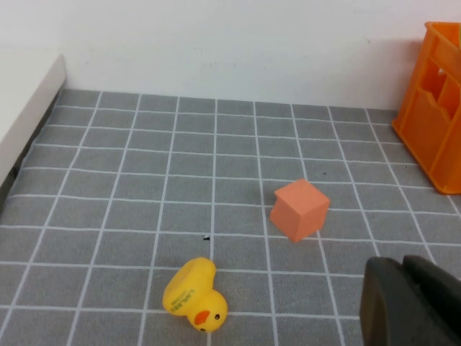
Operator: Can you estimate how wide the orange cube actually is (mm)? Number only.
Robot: 56
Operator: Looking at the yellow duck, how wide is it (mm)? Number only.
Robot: 46
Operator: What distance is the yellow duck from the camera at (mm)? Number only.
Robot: 303
